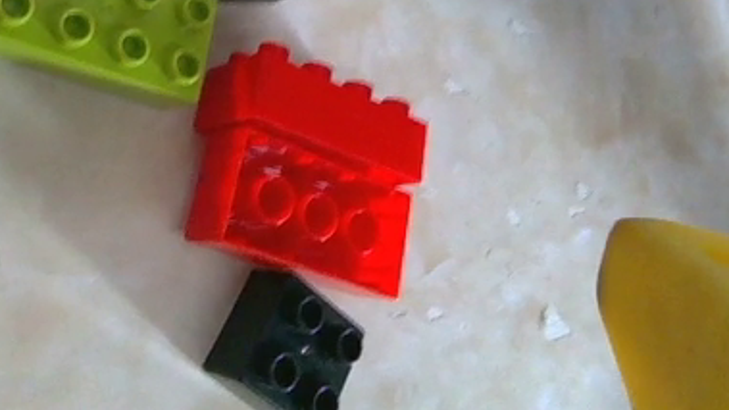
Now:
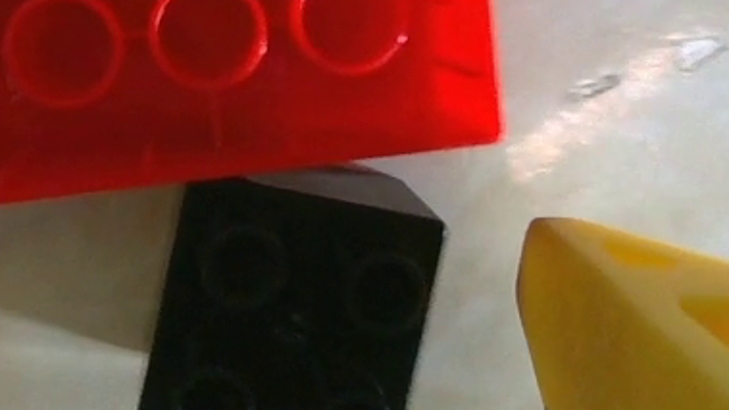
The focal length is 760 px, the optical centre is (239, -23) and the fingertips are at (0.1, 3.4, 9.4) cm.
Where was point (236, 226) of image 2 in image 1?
[310, 296]
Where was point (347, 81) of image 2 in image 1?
[353, 256]
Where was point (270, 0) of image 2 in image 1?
[341, 212]
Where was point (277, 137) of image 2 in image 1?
[329, 267]
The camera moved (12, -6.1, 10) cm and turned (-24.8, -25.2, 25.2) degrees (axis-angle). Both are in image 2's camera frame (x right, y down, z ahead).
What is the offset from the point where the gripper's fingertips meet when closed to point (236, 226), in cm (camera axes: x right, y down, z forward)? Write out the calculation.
In image 1: (310, 296)
Lens distortion: small
With the camera's turn undone = (310, 296) rotated by (24.8, 25.2, -25.2) degrees = (738, -167)
Parallax in x = 738 − 236 = 502 px
Pixels from centre = 738 − 239 = 499 px
Depth = (focal length × move right − pixels from centre × move ahead) / parallax = (760 × 12 − 499 × 10) / 502 = (9120 − 4990) / 502 = 4130 / 502 = 8.2 cm
Right of the camera = (x − centre x) × depth / focal length = (236 − 239) × 8.2 / 760 = 0.0 cm
Down from the camera = (y − centre y) × depth / focal length = (226 − (-23)) × 8.2 / 760 = 2.7 cm
Offset = (right, down, depth) − fingertips = (0.0, 2.7, 8.2) − (0.1, 3.4, 9.4) = (-0.1, -0.7, -1.2) cm
If I closed now, would that point be between the fingertips? maybe
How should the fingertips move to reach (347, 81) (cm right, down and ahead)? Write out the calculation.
In image 1: (353, 256)
Lens distortion: small
With the camera's turn undone = (353, 256) rotated by (24.8, 25.2, -25.2) degrees = (781, -228)
Parallax in x = 781 − 347 = 434 px
Pixels from centre = 781 − 239 = 542 px
Depth = (focal length × move right − pixels from centre × move ahead) / parallax = (760 × 12 − 542 × 10) / 434 = (9120 − 5420) / 434 = 3700 / 434 = 8.5 cm
Right of the camera = (x − centre x) × depth / focal length = (347 − 239) × 8.5 / 760 = 1.2 cm
Down from the camera = (y − centre y) × depth / focal length = (81 − (-23)) × 8.5 / 760 = 1.2 cm
Offset = (right, down, depth) − fingertips = (1.2, 1.2, 8.5) − (0.1, 3.4, 9.4) = (1.1, -2.2, -0.9) cm
If I closed now, would that point be between the fingertips? no
